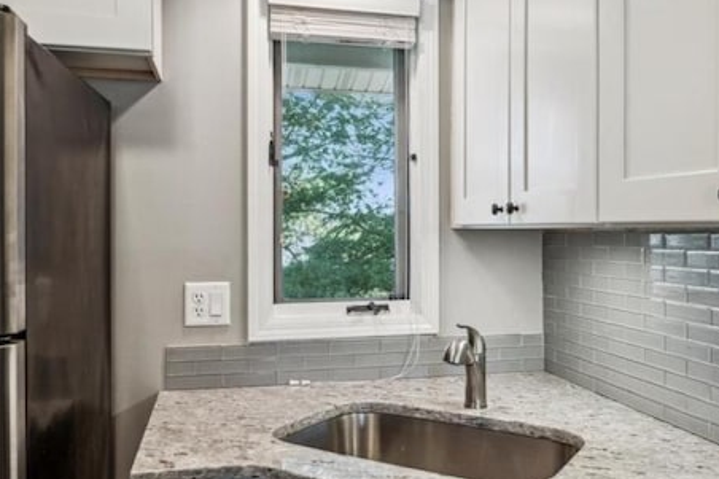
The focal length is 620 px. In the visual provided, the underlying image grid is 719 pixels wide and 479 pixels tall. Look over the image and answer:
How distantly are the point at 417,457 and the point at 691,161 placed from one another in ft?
3.54

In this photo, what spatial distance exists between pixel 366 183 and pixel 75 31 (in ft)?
2.99

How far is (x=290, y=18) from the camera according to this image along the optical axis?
1.85 metres

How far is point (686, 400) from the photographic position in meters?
1.39

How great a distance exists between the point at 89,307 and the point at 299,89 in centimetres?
88

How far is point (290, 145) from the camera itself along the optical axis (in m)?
1.92

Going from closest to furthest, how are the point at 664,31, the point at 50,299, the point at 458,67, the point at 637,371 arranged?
1. the point at 664,31
2. the point at 50,299
3. the point at 637,371
4. the point at 458,67

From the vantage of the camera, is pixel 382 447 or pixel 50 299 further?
pixel 382 447

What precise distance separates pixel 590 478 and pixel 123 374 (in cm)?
128

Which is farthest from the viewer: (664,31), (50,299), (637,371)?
(637,371)

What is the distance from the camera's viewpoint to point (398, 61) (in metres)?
1.99

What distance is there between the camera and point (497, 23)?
1605mm

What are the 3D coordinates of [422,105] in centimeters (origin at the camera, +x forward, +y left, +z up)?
(196, -20, 43)

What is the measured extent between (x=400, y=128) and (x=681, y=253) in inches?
37.0

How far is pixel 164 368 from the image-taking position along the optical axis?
181 cm

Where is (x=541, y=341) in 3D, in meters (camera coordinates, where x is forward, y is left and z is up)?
(2.04, -0.61, -0.34)

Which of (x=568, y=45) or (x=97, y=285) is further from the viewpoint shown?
(x=97, y=285)

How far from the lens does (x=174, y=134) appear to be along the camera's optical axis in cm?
181

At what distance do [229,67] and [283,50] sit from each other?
183 millimetres

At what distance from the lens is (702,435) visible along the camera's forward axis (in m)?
1.34

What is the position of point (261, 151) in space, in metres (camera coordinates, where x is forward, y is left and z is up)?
(1.85, 0.29, 0.26)

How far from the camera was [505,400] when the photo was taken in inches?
66.4

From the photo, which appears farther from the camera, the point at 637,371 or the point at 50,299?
the point at 637,371
